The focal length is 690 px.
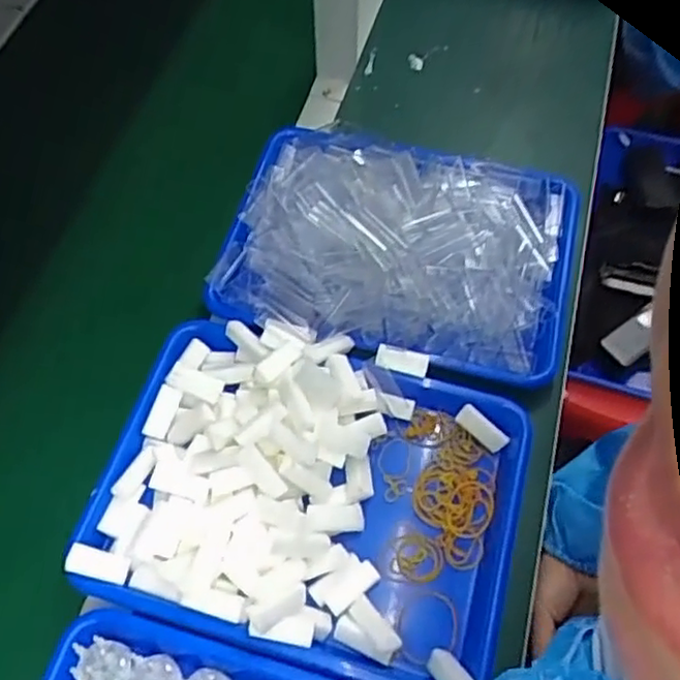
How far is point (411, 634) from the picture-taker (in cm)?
52.5

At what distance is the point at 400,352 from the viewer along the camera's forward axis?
1.991 feet

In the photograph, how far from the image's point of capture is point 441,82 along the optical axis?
0.827 meters

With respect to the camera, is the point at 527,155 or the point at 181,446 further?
the point at 527,155

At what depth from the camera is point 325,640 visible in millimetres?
519

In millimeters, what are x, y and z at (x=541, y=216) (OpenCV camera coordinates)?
(199, -122, 683)

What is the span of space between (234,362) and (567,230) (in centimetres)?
34.9

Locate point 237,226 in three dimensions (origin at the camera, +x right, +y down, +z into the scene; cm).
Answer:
(-10.1, -11.1, 68.1)

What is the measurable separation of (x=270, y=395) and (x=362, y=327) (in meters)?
0.104

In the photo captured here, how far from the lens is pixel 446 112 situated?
797 mm

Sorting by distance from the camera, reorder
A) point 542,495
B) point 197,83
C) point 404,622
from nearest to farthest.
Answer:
point 404,622 < point 542,495 < point 197,83

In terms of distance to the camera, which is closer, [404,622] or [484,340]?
[404,622]

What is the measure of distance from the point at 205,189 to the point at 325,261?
3.655ft

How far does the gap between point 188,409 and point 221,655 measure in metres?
0.196

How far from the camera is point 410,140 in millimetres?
752

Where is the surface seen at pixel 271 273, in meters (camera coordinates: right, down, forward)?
(-0.063, -0.061, 0.637)

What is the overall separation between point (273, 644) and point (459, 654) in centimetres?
13.9

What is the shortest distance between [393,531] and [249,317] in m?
0.231

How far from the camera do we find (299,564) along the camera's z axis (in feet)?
1.702

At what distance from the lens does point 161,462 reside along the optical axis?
1.819 ft

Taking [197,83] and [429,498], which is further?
[197,83]

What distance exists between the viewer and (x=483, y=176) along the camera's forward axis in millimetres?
680

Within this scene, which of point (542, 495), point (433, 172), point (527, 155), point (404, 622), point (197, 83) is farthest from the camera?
point (197, 83)
